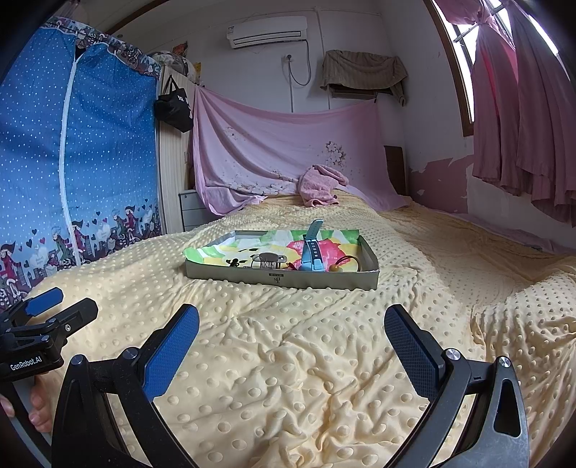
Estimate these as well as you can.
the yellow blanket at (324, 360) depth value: 19.5 centimeters
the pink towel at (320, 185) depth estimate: 140.9 centimeters
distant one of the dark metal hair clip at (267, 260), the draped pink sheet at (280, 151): the draped pink sheet
